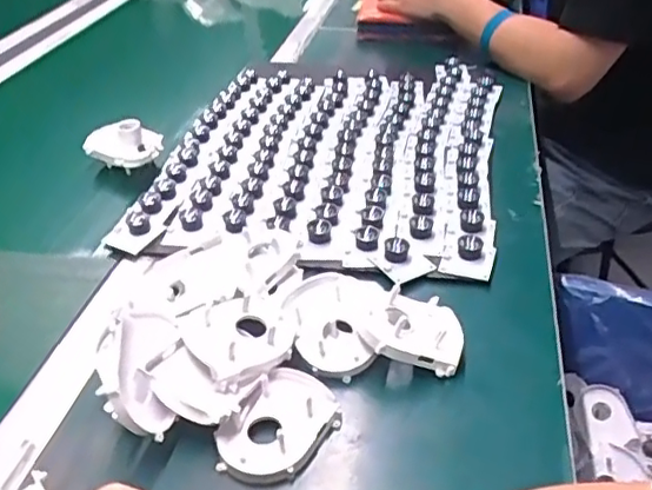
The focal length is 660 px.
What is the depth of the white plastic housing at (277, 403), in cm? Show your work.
Edge pixels: (322, 382), (232, 477)
Actual size ≈ 8.9 cm
Apparent size = √((322 - 232)² + (477 - 382)²) = 131 px
Depth = focal length · actual size / apparent size = 660 · 8.9 / 131 = 44.8 cm
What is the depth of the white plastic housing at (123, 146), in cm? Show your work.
Edge pixels: (96, 128), (156, 163)
Actual size ≈ 7.5 cm
Apparent size = √((156 - 96)² + (163 - 128)²) = 69 px
Depth = focal length · actual size / apparent size = 660 · 7.5 / 69 = 71.7 cm
